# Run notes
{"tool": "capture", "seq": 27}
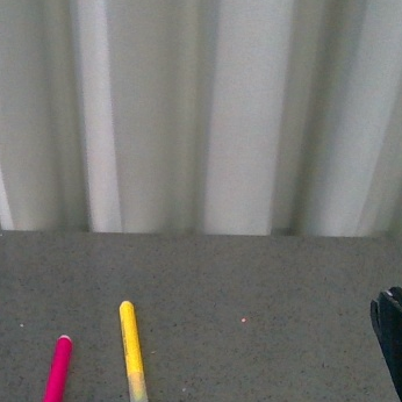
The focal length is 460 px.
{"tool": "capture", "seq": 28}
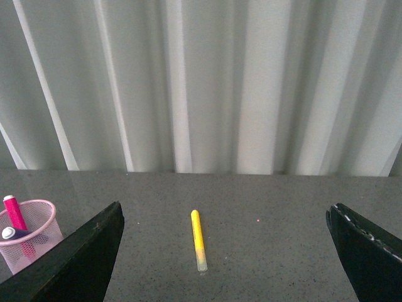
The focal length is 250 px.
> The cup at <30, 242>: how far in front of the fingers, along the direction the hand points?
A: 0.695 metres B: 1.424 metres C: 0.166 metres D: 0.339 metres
C
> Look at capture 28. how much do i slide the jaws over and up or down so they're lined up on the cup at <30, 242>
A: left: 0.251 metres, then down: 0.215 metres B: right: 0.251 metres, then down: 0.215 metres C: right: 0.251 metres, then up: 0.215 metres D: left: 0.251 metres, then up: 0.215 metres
A
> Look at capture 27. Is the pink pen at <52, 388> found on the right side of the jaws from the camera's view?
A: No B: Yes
A
